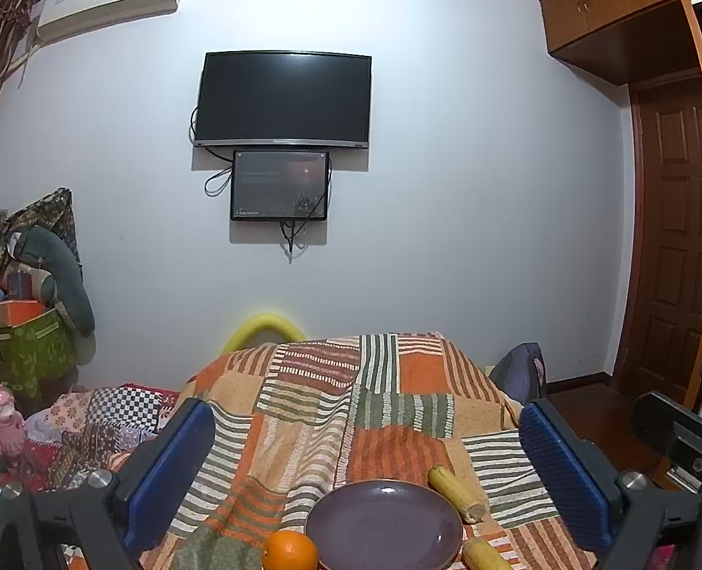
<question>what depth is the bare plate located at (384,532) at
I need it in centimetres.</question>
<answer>38 cm</answer>
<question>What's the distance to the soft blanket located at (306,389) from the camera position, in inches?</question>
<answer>29 in</answer>
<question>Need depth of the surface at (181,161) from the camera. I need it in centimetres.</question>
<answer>140 cm</answer>
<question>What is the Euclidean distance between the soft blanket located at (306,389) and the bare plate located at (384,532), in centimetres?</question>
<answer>39 cm</answer>
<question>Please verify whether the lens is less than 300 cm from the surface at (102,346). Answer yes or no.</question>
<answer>Yes</answer>
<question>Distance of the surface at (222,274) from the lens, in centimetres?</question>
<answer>151 cm</answer>
